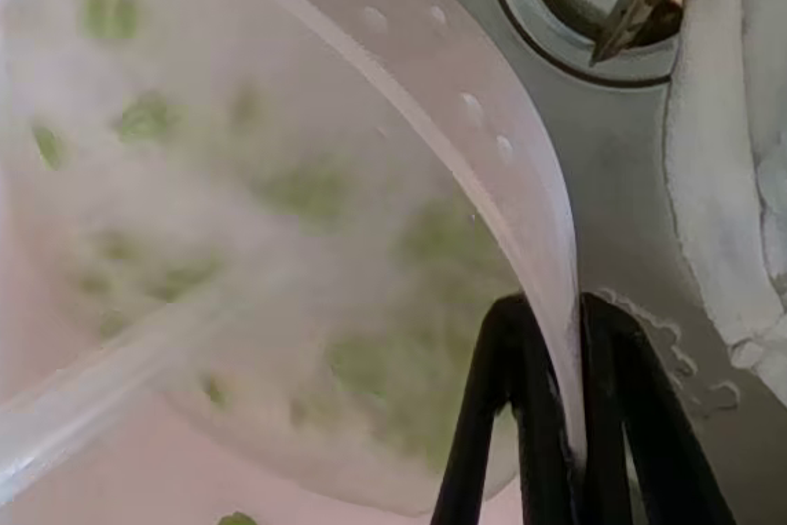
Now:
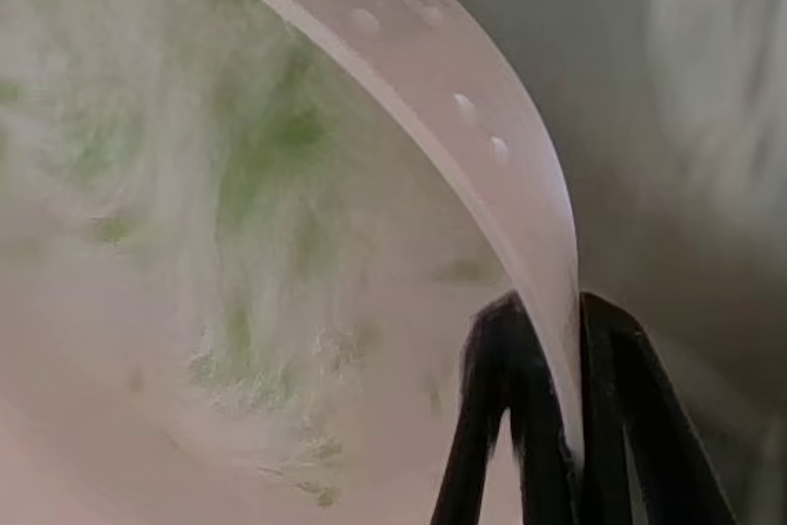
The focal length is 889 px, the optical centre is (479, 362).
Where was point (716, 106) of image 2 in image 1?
[752, 304]
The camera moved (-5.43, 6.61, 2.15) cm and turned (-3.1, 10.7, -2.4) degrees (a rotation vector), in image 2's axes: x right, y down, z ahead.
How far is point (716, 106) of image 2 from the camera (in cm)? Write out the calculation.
Match in image 1: (752, 304)
Lens distortion: small
Corrected for the turn = (752, 304) rotated by (3.1, -10.7, 2.4) degrees = (582, 266)
Parallax in y = 266 - 106 = 160 px
Pixels from centre = 266 - 362 = -96 px
Depth = (focal length * move down - pixels from centre * move ahead) / parallax = (889 * 6.61 - (-96) * 2.15) / 160 = (5876.29 - (-206.4)) / 160 = 6082.69 / 160 = 38.0 cm
